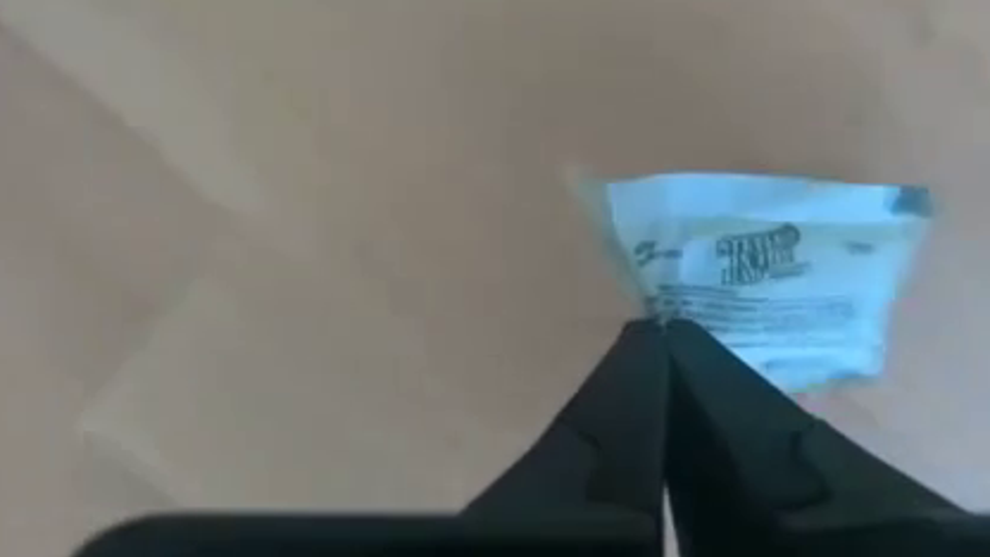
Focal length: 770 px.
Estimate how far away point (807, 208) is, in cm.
11.4
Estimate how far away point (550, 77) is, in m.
0.117
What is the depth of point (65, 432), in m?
0.131
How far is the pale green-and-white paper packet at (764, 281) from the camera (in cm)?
12.2
